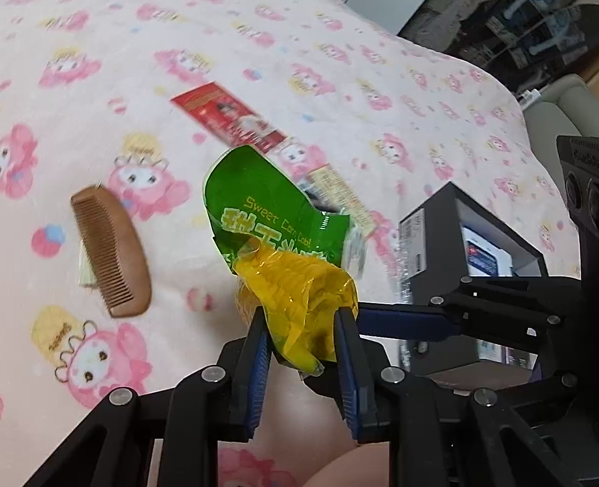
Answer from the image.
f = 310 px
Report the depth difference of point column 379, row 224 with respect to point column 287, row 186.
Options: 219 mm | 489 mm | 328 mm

219 mm

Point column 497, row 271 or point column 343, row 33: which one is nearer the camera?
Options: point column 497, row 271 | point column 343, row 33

point column 497, row 271

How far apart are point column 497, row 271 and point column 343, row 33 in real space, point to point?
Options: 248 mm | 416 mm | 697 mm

697 mm

